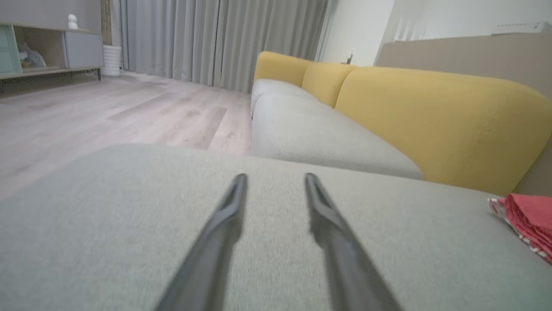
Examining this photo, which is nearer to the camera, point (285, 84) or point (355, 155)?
point (355, 155)

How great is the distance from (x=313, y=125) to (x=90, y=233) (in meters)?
0.742

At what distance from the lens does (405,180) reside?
497 millimetres

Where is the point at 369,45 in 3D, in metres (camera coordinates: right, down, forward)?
(0.830, -1.051, 1.823)

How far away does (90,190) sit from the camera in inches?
10.17

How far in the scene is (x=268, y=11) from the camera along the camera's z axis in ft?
10.154

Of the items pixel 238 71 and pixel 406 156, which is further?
pixel 238 71

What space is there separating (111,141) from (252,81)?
8.950 feet

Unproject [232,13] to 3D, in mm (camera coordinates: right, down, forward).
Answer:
(-632, -2226, 3050)

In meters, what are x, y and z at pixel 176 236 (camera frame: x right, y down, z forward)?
(-0.101, 0.073, 0.213)

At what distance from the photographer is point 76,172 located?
29.1 centimetres

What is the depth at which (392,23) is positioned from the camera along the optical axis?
5.269 ft

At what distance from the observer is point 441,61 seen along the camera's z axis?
1115 mm

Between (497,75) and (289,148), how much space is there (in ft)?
3.161

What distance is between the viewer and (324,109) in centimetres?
125.2

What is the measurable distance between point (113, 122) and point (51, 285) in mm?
1555

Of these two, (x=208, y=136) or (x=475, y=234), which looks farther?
(x=208, y=136)

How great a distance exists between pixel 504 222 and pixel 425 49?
49.85 inches

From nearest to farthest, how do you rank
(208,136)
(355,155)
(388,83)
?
(355,155) < (388,83) < (208,136)

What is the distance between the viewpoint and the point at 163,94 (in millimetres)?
2271

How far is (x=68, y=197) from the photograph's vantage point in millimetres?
241

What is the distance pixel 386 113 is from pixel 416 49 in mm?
670

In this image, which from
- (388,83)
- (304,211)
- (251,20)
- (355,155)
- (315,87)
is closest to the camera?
(304,211)
